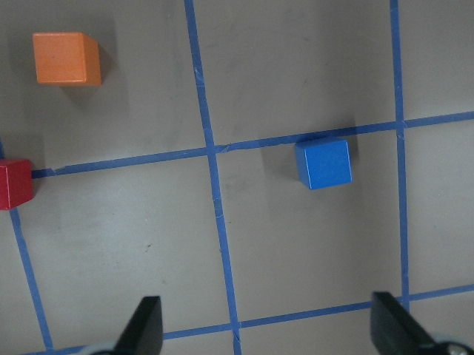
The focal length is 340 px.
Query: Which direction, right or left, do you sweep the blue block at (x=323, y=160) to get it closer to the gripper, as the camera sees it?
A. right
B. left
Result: B. left
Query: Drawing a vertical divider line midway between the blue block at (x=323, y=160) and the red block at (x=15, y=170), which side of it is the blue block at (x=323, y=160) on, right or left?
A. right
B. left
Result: A. right
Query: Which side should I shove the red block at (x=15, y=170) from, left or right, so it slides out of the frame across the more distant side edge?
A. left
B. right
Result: A. left
